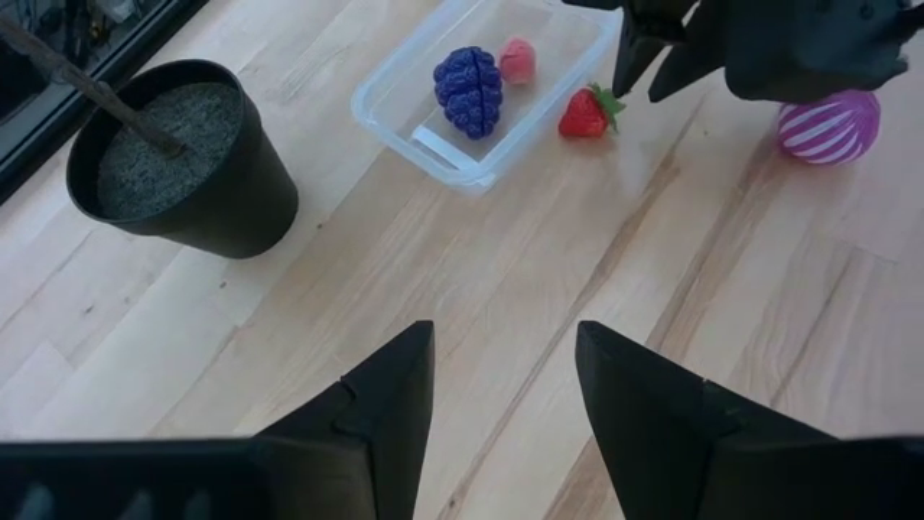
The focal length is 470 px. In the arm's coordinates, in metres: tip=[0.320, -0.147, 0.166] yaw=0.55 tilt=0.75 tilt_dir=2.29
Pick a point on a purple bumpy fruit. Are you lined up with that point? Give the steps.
Purple bumpy fruit: pixel (468, 88)
Going straight down, the gripper lands at: (532, 412)
Error right in the image: about -0.031 m
Error up in the image: about 0.208 m
Image right, in the arm's axes = (cos(yaw), sin(yaw)) = (cos(0.55), sin(0.55)) = (0.853, 0.523)
Image up, in the arm's axes = (-sin(yaw), cos(yaw)) = (-0.523, 0.853)
Move = error right * image right + error up * image up = -0.031 * (0.853, 0.523) + 0.208 * (-0.523, 0.853) = (-0.135, 0.161) m
Target = tip + move = (0.320, -0.147) + (-0.135, 0.161) = (0.185, 0.014) m
Distance to move = sqrt((-0.135)^2 + 0.161^2) = 0.210 m
Lined up (within 0.02 m)? 0.210 >= 0.02, so no
